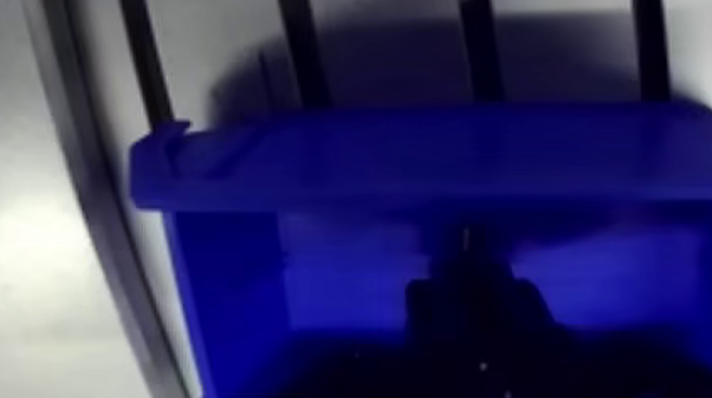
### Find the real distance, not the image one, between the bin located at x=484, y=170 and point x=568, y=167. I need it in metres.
0.017 m

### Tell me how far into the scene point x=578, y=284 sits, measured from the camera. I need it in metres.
0.194 m

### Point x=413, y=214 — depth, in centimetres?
19.4 cm

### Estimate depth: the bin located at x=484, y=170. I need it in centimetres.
12.2 cm

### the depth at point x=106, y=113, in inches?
7.8 in

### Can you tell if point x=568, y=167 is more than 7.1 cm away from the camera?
yes

